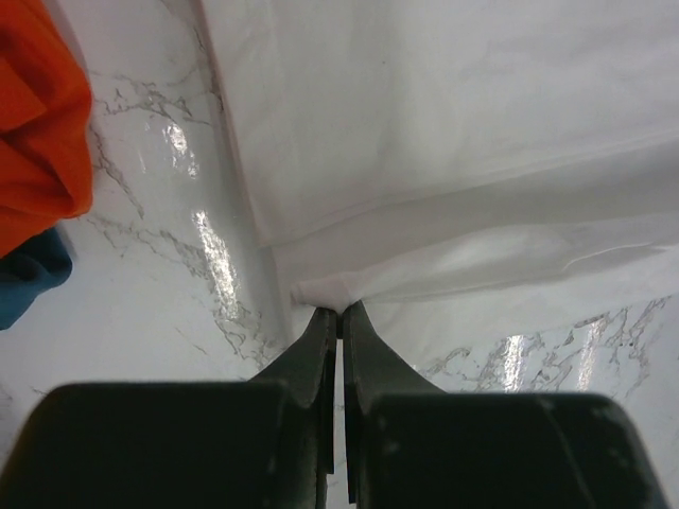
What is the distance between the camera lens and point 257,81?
154 mm

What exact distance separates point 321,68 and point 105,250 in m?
0.113

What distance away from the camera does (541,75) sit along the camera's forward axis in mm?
181

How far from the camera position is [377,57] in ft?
0.528

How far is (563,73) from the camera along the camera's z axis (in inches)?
7.19

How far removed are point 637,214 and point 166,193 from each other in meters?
0.239

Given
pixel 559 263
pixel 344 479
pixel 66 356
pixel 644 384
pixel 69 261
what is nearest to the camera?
pixel 344 479

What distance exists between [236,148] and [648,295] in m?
0.264

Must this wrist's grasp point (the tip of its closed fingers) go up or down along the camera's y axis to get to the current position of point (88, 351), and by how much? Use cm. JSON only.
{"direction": "down", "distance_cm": 2.5}

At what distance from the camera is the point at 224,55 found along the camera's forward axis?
148 millimetres

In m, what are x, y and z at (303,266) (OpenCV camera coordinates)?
(-0.019, 0.005, 0.193)

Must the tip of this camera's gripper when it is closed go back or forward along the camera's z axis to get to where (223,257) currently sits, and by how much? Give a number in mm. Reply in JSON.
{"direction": "forward", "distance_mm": 33}

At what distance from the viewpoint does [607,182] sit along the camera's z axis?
0.216 m

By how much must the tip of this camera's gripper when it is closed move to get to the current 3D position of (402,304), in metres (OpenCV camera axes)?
(0.031, 0.007, 0.067)

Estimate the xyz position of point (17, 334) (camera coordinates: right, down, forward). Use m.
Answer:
(-0.139, 0.033, 0.174)

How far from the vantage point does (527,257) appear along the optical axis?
0.719 feet

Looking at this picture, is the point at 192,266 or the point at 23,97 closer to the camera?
the point at 23,97

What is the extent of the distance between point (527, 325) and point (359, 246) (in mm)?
123

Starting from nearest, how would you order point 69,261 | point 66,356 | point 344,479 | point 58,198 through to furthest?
point 344,479
point 58,198
point 69,261
point 66,356

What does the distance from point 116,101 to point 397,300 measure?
149 mm

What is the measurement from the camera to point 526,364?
0.264 m

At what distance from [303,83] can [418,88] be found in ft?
0.155

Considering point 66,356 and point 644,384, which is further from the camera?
point 644,384

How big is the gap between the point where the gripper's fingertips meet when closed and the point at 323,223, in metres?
0.053

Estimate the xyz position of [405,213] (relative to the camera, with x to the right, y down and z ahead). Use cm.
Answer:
(2.9, -2.0, 19.8)

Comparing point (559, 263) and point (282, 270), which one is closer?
point (282, 270)

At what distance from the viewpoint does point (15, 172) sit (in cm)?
12.2
